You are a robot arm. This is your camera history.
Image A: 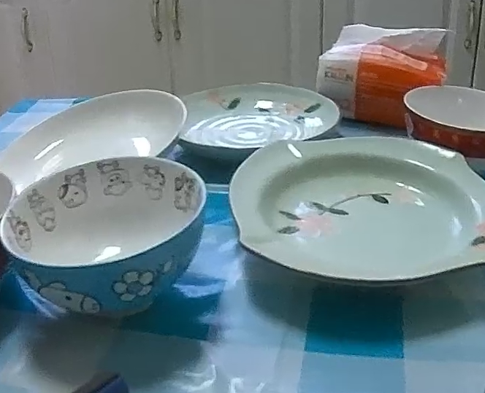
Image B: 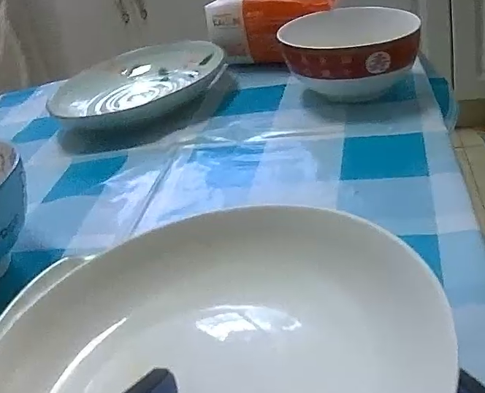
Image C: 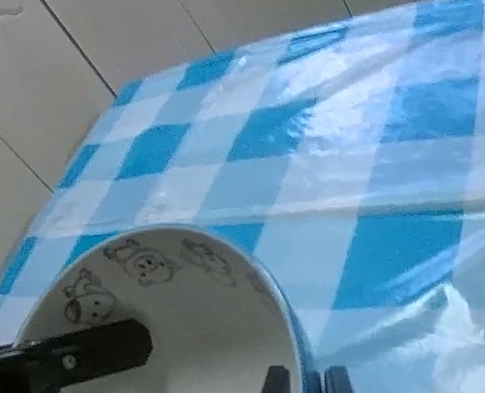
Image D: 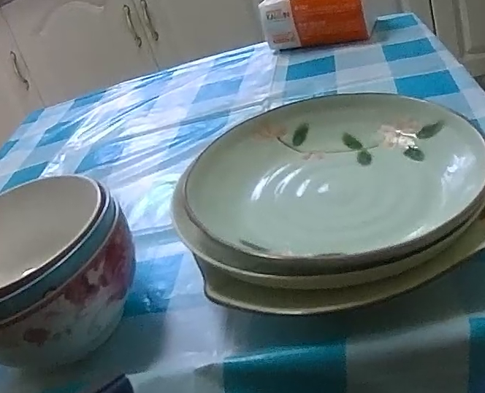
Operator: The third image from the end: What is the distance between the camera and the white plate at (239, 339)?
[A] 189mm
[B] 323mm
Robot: [A]
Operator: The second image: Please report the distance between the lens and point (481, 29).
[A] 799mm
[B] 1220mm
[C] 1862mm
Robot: [B]
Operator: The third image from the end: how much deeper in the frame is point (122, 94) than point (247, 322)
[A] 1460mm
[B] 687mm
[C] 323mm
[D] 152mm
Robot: [C]
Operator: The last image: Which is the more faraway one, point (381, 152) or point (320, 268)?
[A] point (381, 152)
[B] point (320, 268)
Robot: [A]
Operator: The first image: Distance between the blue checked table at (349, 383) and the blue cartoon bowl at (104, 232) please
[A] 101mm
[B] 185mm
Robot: [B]
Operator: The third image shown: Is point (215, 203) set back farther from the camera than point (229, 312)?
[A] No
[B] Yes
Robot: [B]
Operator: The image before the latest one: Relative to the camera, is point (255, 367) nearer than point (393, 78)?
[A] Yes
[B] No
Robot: [A]
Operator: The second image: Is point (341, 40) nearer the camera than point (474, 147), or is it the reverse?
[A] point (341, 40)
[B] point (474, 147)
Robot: [A]
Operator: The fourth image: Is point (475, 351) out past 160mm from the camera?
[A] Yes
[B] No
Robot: [A]
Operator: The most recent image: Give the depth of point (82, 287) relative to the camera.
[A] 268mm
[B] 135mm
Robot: [A]
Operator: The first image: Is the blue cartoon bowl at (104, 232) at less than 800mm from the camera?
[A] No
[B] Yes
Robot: [B]
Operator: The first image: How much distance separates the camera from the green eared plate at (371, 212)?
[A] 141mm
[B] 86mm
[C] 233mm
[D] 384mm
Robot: [D]
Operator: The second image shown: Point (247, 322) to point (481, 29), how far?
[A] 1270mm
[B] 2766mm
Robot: [A]
